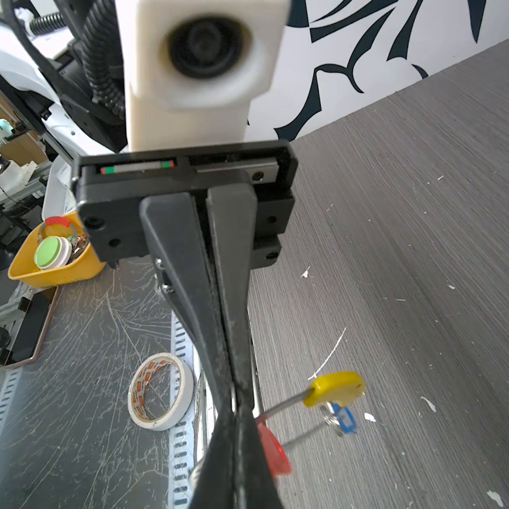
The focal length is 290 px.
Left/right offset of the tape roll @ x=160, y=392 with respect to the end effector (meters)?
It's 0.102 m to the left.

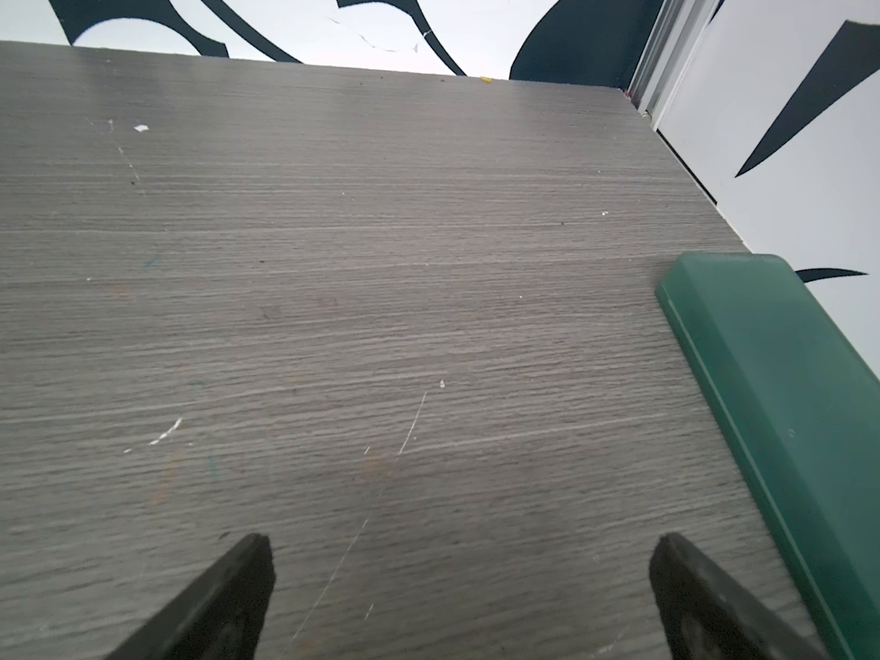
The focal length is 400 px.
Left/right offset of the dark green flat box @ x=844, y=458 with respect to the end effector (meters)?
It's 0.151 m to the right.

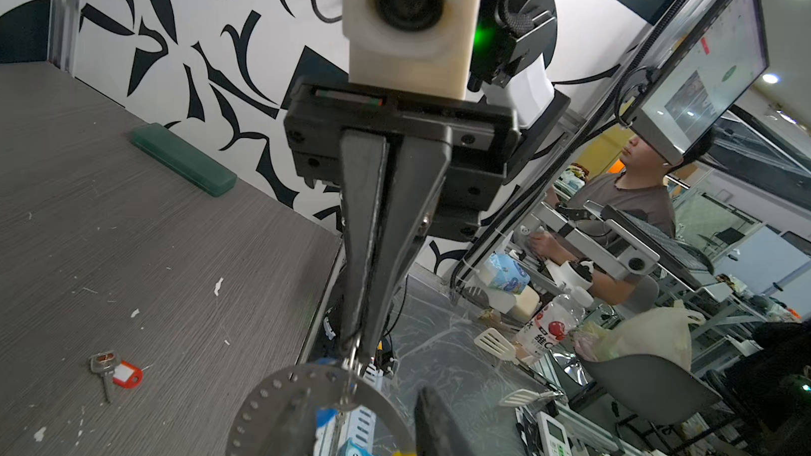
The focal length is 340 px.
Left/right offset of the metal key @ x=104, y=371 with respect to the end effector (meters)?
It's 0.269 m to the left.

